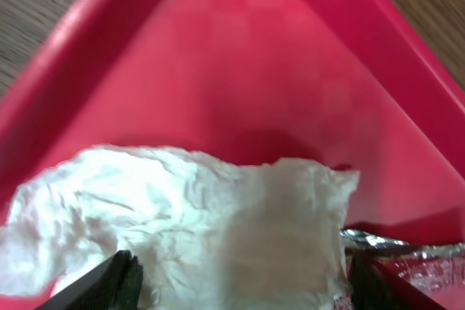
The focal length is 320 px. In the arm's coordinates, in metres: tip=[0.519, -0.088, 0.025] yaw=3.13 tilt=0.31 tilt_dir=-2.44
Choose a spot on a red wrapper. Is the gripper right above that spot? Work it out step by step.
Red wrapper: pixel (431, 257)
Where the gripper would land: (233, 244)
Error right in the image: about 0.097 m
Error up in the image: about -0.027 m
Image right, in the arm's axes = (cos(yaw), sin(yaw)) = (cos(3.13), sin(3.13)) = (-1.000, 0.012)
Image up, in the arm's axes = (-sin(yaw), cos(yaw)) = (-0.012, -1.000)
Move = error right * image right + error up * image up = 0.097 * (-1.000, 0.012) + (-0.027) * (-0.012, -1.000) = (-0.097, 0.028) m
Target = tip + move = (0.519, -0.088) + (-0.097, 0.028) = (0.422, -0.060) m
Distance to move = sqrt((-0.097)^2 + 0.028^2) = 0.101 m
Lined up (within 0.02 m)? 0.101 >= 0.02, so no
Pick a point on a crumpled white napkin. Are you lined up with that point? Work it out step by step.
Crumpled white napkin: pixel (186, 223)
Where the gripper would land: (233, 244)
Error right in the image: about -0.015 m
Error up in the image: about 0.006 m
Image right, in the arm's axes = (cos(yaw), sin(yaw)) = (cos(3.13), sin(3.13)) = (-1.000, 0.012)
Image up, in the arm's axes = (-sin(yaw), cos(yaw)) = (-0.012, -1.000)
Move = error right * image right + error up * image up = -0.015 * (-1.000, 0.012) + 0.006 * (-0.012, -1.000) = (0.015, -0.006) m
Target = tip + move = (0.519, -0.088) + (0.015, -0.006) = (0.534, -0.094) m
Distance to move = sqrt(0.015^2 + (-0.006)^2) = 0.016 m
Lined up (within 0.02 m)? 0.016 < 0.02, so yes
